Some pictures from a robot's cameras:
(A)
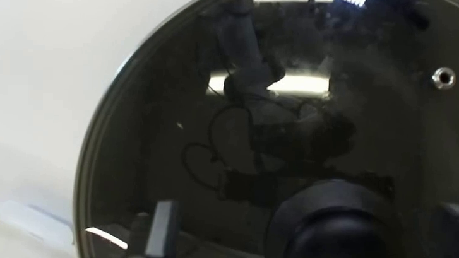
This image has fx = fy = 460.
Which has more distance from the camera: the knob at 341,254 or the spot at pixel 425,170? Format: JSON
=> {"answer": "spot at pixel 425,170"}
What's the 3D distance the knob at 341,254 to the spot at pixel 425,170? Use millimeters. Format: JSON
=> {"answer_mm": 88}
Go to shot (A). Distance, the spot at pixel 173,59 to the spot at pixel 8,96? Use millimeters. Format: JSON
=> {"answer_mm": 175}
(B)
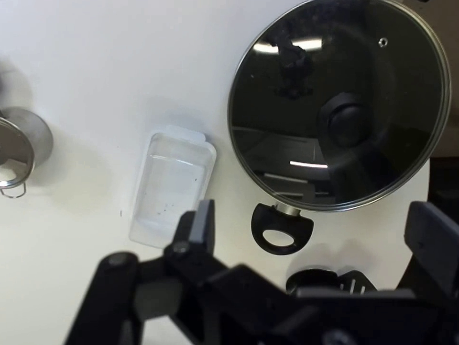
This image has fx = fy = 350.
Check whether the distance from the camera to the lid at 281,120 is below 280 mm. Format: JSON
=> {"answer": false}
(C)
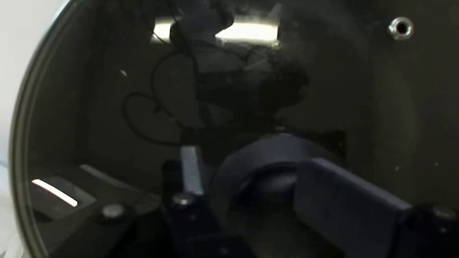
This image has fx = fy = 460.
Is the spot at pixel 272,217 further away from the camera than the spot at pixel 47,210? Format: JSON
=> {"answer": false}
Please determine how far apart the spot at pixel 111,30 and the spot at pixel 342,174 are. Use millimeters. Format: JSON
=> {"answer_mm": 137}
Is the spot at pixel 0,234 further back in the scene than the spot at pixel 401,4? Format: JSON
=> {"answer": true}
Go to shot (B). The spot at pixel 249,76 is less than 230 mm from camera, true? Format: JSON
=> {"answer": false}
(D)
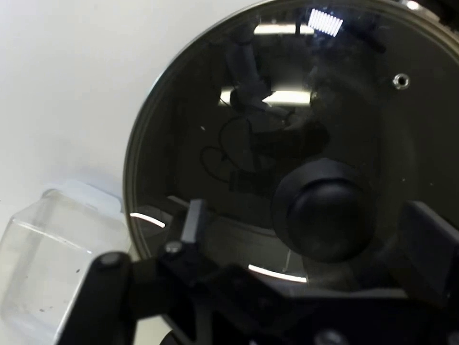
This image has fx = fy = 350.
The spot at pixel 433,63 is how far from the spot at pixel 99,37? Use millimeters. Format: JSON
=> {"answer_mm": 283}
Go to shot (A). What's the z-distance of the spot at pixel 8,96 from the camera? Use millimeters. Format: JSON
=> {"answer_mm": 347}
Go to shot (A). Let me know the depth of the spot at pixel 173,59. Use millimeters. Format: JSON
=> {"answer_mm": 240}
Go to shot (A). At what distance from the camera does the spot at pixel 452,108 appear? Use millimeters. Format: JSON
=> {"answer_mm": 229}
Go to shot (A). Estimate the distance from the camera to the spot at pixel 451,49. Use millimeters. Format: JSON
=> {"answer_mm": 223}
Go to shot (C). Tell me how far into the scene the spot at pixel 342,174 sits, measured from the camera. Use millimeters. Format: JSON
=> {"answer_mm": 152}
